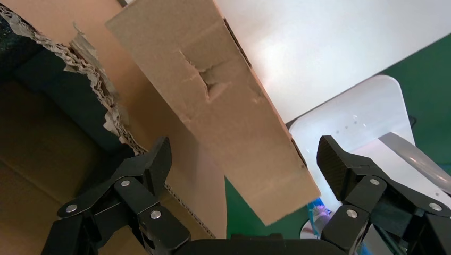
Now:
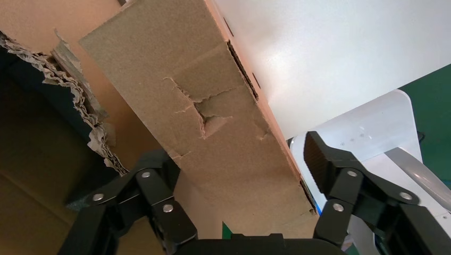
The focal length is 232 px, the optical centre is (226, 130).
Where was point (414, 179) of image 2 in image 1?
[410, 162]
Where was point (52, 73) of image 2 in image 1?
[73, 60]
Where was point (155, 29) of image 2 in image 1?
[166, 11]
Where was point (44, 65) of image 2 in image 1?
[66, 53]
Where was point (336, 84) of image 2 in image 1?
[326, 70]
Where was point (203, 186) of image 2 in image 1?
[210, 148]
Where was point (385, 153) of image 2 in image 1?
[379, 138]
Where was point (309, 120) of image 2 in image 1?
[302, 104]
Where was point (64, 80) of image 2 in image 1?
[83, 66]
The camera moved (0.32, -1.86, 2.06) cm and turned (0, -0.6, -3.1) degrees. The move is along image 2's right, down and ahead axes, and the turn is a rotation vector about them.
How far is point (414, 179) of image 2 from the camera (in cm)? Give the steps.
Same point in image 1: (410, 162)
Lens distortion: small
With the camera's turn undone = (410, 162) rotated by (0, 0.6, 3.1) degrees = (412, 172)
Disparity in y = 172 - 179 = -7 px, too small to triangulate
Estimated depth ≈ 69.2 cm
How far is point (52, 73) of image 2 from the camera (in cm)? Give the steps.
Same point in image 1: (73, 60)
Lens distortion: small
With the camera's turn undone = (73, 60) rotated by (0, 0.6, 3.1) degrees = (80, 52)
Disparity in x = 80 - 52 = 28 px
Pixels from centre = 80 - 226 = -146 px
Depth = (focal length × move right - pixels from centre × move ahead) / disparity = (232 × 0.32 - (-146) × 2.06) / 28 = (74.24 - (-300.76)) / 28 = 375 / 28 = 13.4 cm
